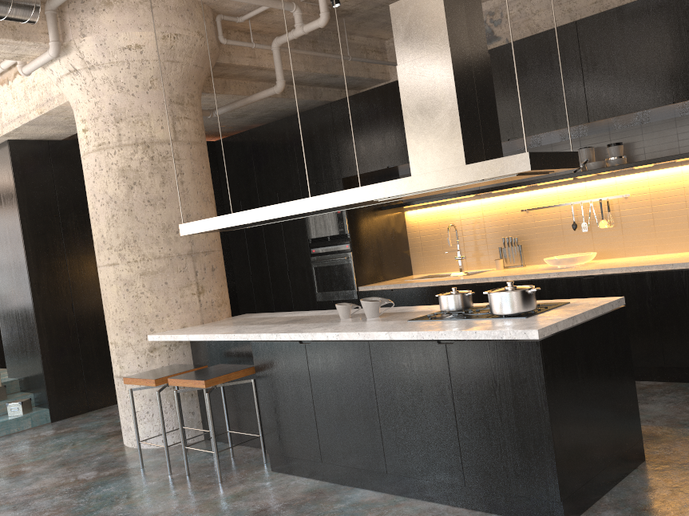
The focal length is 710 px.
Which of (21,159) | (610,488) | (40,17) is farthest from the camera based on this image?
(21,159)

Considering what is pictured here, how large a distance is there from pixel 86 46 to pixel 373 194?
293 centimetres

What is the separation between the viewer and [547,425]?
3.30 metres

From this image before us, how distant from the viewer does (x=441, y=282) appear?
7.09m

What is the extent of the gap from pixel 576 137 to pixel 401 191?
3.57 metres

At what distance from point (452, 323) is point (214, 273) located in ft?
9.37

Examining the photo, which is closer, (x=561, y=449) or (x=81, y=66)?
(x=561, y=449)

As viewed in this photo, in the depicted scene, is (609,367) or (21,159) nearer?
(609,367)

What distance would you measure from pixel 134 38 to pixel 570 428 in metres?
4.36

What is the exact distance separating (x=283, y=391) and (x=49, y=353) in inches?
160

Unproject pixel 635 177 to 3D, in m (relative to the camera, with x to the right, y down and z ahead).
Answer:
(2.74, -0.76, 6.59)

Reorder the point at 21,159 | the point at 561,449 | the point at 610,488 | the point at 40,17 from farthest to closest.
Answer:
the point at 21,159 → the point at 40,17 → the point at 610,488 → the point at 561,449

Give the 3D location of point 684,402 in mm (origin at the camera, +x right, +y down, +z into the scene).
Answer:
(2437, 1036, 5012)

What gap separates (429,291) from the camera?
717 cm

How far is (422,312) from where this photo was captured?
4622 millimetres

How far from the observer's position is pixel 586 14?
675 centimetres

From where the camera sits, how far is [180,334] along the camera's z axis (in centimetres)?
541

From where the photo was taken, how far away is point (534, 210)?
736cm

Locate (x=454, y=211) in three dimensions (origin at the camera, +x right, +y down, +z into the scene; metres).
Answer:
(1.26, -0.53, 8.06)

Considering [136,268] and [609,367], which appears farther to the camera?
[136,268]

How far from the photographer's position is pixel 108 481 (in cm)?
515

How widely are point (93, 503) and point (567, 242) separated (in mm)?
4943

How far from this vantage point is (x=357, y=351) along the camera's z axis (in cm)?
411
